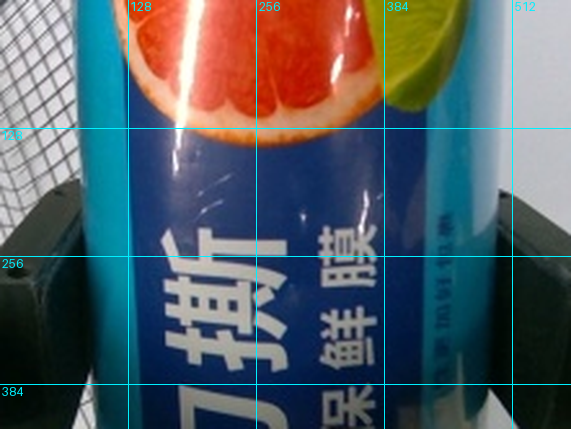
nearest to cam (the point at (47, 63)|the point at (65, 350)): The point at (65, 350)
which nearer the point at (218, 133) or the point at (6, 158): The point at (218, 133)
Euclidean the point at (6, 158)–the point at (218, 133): 0.312 m
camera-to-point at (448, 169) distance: 0.067 m
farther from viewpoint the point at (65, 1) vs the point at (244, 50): The point at (65, 1)
